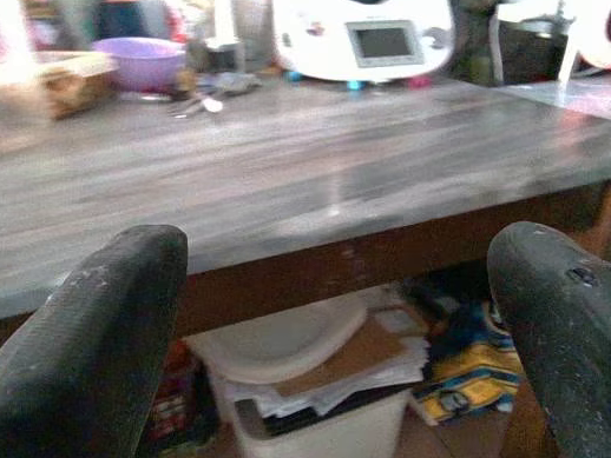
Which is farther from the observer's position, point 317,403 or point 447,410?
point 447,410

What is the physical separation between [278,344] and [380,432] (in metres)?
0.254

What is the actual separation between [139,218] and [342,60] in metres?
0.464

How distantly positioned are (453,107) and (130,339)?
2.069 ft

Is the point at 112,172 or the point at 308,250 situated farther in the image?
the point at 112,172

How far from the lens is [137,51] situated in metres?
0.770

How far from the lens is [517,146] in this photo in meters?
0.485

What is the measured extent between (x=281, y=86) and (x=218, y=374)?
0.489m

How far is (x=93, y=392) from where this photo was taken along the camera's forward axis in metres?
0.062

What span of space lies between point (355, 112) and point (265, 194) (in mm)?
270

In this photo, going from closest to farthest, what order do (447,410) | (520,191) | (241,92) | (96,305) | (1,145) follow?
(96,305) → (520,191) → (1,145) → (241,92) → (447,410)

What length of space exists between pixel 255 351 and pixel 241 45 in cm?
53.1

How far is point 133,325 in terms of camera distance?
7.4 cm

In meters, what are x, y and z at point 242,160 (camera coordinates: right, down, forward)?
(-0.061, -0.067, 0.470)

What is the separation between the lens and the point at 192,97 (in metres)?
0.701

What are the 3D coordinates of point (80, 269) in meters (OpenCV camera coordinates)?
(-0.035, 0.006, 0.075)

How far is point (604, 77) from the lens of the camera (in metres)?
0.815

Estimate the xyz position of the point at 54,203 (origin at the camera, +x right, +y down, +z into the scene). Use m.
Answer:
(-0.206, -0.021, 0.399)

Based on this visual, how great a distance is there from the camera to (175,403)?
0.946 meters

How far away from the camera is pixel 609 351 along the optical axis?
0.063 m

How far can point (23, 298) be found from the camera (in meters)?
0.294

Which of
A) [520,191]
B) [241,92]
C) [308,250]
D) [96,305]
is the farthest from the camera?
[241,92]

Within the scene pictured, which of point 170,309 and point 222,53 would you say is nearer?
point 170,309
